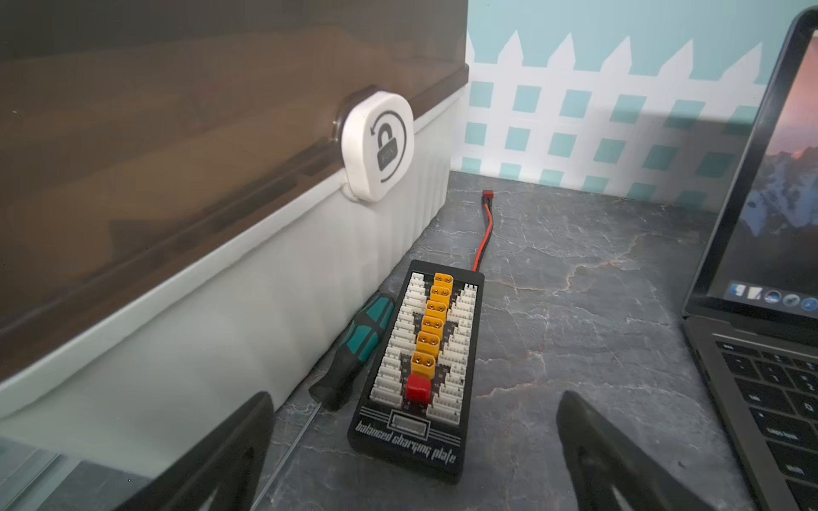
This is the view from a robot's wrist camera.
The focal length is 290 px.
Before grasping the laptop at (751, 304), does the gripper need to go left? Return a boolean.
false

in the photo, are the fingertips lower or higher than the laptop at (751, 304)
Lower.

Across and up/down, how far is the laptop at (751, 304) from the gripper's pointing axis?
Right 0.261 meters, then down 0.047 meters.

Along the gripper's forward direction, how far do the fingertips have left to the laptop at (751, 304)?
Approx. 0.115 meters.

